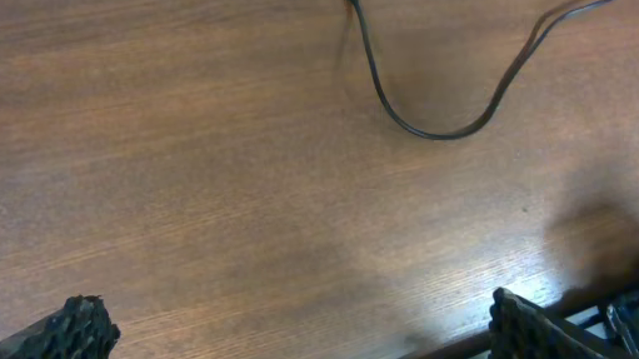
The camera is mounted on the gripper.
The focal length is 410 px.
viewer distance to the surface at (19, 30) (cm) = 30.5
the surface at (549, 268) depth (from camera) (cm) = 36.7
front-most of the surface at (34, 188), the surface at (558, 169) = surface at (34, 188)
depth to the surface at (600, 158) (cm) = 40.8
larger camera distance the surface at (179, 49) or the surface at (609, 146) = surface at (609, 146)
